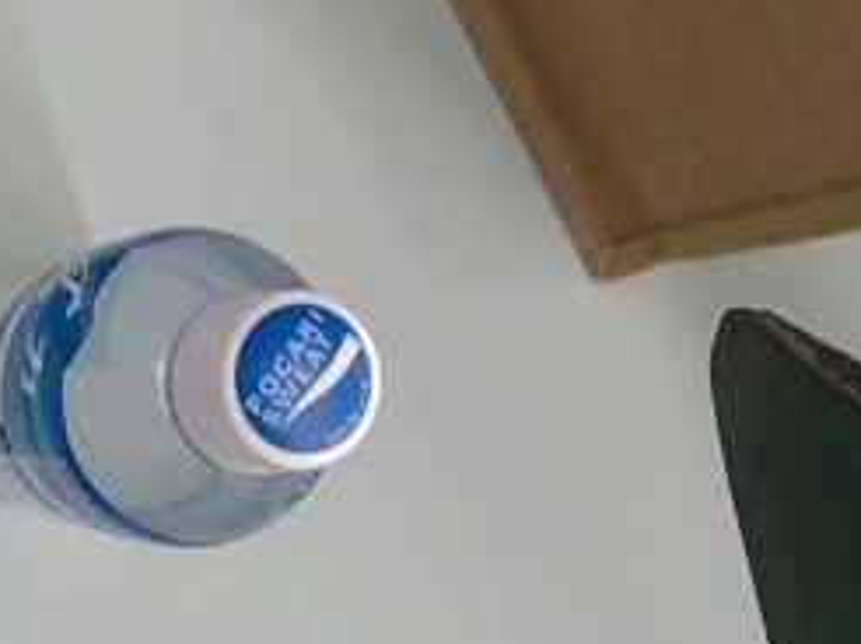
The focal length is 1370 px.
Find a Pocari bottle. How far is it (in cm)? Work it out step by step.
Position in the image: (173, 390)
Opposite edges: (125, 535), (228, 237)
Apparent size = sqrt((228 - 125)^2 + (535 - 237)^2) = 315 px
Actual size ≈ 5.9 cm
Depth = focal length * actual size / apparent size = 1370 * 5.9 / 315 = 25.7 cm
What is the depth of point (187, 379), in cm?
22.9
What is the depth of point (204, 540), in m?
0.258
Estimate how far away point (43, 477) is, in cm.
27.4
